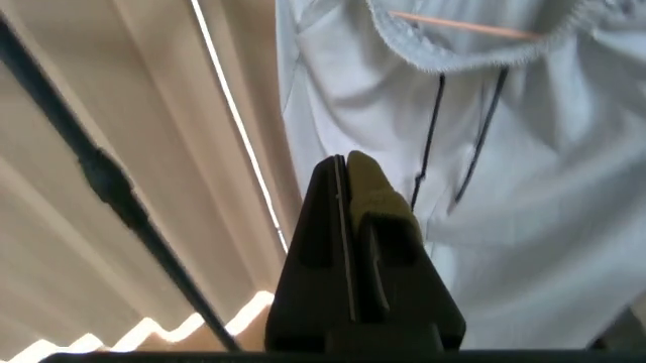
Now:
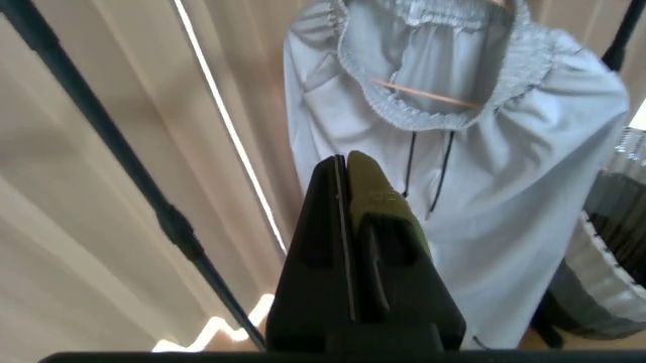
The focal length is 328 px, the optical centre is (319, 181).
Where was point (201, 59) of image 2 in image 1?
out of view
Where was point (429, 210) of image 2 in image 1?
[454, 199]
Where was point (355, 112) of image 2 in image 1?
[363, 59]
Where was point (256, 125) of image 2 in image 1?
[254, 86]
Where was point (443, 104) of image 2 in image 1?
[489, 40]
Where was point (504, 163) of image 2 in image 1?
[579, 132]
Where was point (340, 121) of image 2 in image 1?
[342, 73]
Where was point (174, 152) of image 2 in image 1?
[152, 106]
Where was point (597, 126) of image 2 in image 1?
out of view
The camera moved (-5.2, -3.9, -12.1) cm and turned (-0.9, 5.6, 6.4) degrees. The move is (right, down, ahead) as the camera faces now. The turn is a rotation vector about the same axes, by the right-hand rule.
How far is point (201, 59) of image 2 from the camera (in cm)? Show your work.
Same point in image 1: out of view, so can't triangulate
Estimated depth ≈ 50.0 cm
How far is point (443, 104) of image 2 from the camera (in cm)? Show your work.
Same point in image 1: (489, 40)
Lens distortion: small
With the camera's turn undone = (489, 40) rotated by (0.9, -5.6, -6.4) degrees = (435, 24)
Parallax in y = 24 - 104 = -80 px
Pixels from centre = 24 - 181 = -157 px
Depth = (focal length * move down - pixels from centre * move ahead) / parallax = (328 * (-3.9) - (-157) * (-12.1)) / (-80) = (-1279.2 - 1899.7) / (-80) = -3178.9 / (-80) = 39.7 cm
